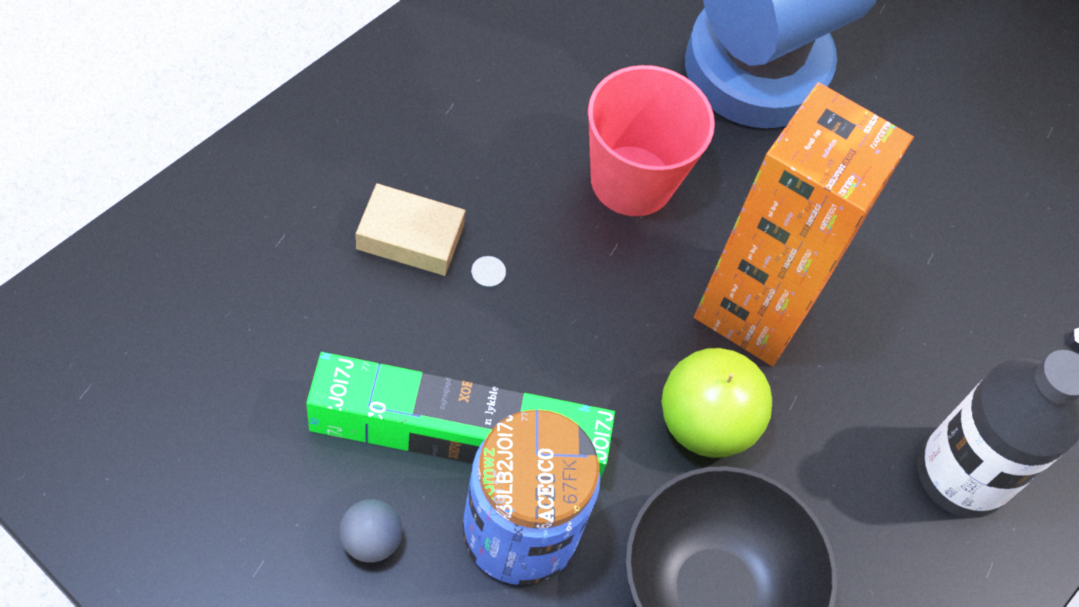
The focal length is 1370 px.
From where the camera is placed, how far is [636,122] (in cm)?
103.9

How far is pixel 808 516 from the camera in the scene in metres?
0.88

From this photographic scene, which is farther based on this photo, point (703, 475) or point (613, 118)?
point (613, 118)

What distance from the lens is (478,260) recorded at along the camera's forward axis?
3.279 ft

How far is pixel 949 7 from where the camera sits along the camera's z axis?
1.17 m

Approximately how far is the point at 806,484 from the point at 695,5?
0.42 metres

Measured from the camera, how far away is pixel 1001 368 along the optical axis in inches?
34.11

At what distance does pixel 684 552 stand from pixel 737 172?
1.029ft

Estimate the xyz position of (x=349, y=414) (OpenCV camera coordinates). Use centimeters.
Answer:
(-12.3, 7.2, 88.8)

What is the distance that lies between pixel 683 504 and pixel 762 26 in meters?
0.35

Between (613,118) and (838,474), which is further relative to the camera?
(613,118)

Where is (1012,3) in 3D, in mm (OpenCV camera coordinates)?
(406, -258, 1179)

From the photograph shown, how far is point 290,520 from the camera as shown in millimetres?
894

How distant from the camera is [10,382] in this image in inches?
36.15

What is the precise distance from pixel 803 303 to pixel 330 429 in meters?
0.33

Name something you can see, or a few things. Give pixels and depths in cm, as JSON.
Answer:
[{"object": "ball", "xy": [371, 531], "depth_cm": 85.7}, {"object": "jar", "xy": [530, 496], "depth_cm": 79.2}]

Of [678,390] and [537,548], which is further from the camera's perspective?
[678,390]

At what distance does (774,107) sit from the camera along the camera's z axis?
1.06 metres
